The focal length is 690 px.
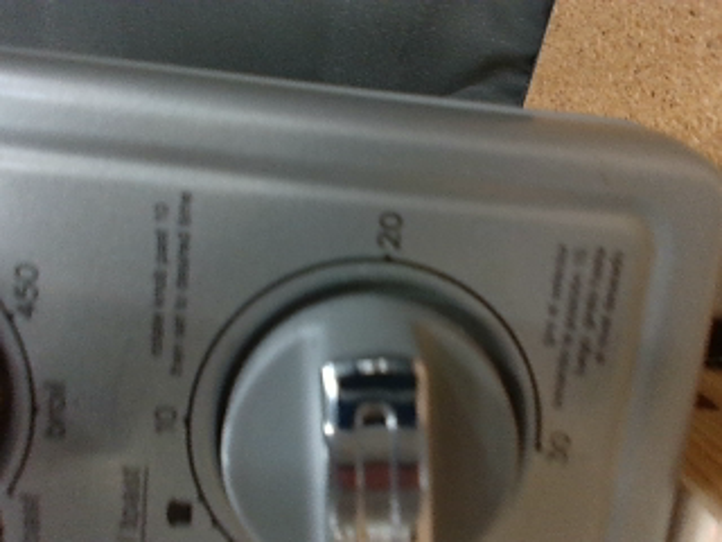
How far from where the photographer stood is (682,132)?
21.1 centimetres

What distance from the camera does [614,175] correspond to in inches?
3.22

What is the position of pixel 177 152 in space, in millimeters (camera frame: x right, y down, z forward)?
(-22, -13, 77)

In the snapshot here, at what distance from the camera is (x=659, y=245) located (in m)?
0.084

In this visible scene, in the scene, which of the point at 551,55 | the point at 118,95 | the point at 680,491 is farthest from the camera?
the point at 551,55

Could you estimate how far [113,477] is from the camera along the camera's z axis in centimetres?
8.4

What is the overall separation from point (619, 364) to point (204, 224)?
0.053 m

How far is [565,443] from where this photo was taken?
8.8 cm

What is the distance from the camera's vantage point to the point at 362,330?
0.078 metres

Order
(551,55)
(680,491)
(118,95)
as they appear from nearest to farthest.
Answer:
(118,95), (680,491), (551,55)

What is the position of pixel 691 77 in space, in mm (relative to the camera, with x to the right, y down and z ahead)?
(96, -58, 209)

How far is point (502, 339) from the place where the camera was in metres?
0.084

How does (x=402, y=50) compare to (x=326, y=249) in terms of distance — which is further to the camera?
(x=402, y=50)

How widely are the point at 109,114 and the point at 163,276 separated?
0.019 meters

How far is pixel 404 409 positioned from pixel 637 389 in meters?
0.034

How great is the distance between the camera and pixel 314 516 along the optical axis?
7.8 cm

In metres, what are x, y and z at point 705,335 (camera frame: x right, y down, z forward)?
(0.042, 0.008, 0.088)

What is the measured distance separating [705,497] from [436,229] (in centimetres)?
5.4

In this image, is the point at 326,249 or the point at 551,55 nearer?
the point at 326,249

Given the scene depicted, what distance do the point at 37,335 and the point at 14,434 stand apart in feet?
0.042

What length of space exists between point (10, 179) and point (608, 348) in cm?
7.2

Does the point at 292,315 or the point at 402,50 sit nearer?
the point at 292,315

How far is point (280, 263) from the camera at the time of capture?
8.0cm
